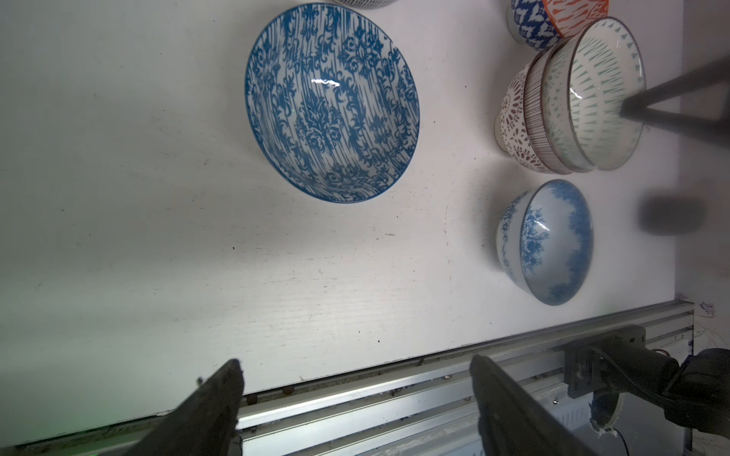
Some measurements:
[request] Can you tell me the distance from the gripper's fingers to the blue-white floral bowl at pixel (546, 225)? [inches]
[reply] 12.0 in
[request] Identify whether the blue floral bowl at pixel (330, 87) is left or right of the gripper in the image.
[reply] left
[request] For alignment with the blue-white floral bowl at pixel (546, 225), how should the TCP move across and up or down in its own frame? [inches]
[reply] right: 8.6 in and down: 1.9 in
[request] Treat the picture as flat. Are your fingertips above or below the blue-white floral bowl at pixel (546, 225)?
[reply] below
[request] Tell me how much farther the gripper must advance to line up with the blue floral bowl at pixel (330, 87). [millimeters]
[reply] 167 mm
